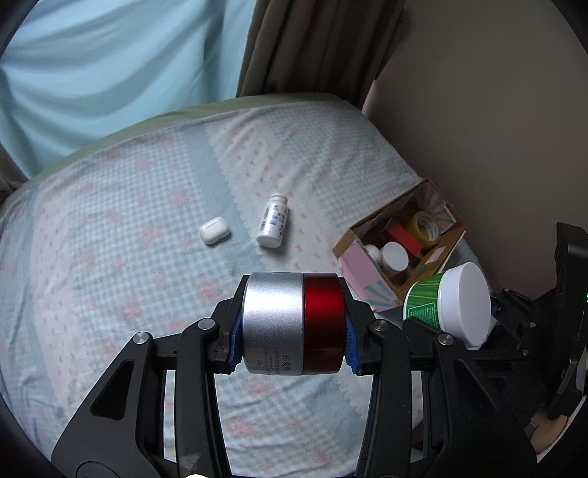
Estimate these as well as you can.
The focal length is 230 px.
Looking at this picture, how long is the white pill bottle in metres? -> 0.11m
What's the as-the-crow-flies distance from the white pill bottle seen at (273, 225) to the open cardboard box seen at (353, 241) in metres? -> 0.15m
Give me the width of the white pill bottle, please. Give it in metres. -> 0.05m
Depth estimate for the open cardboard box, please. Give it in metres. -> 0.39m
